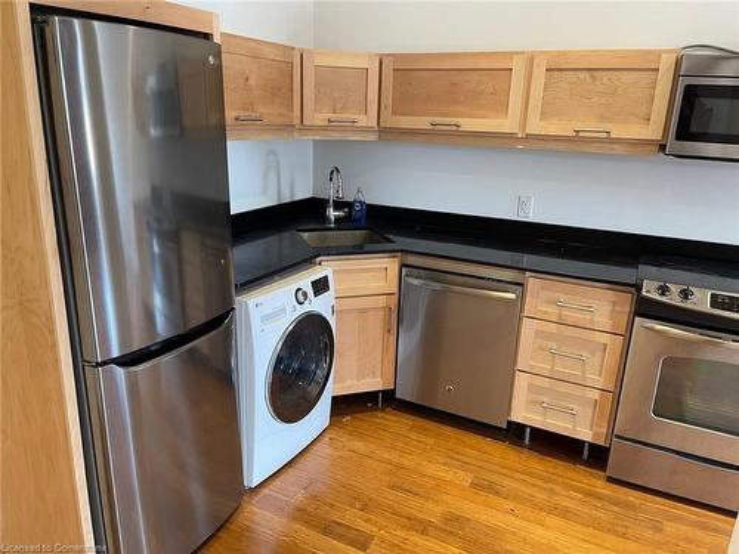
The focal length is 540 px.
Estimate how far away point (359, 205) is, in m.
3.082
